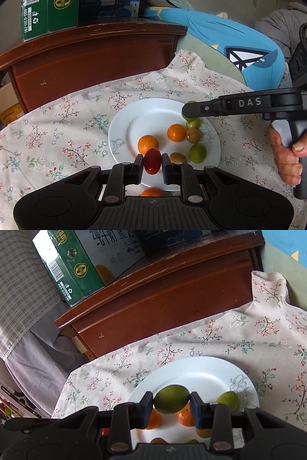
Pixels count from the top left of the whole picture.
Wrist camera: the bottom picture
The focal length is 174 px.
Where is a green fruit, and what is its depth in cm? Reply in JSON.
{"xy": [171, 402], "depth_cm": 13.3}
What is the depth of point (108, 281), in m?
0.310
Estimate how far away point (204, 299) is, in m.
0.334
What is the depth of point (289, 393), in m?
0.185
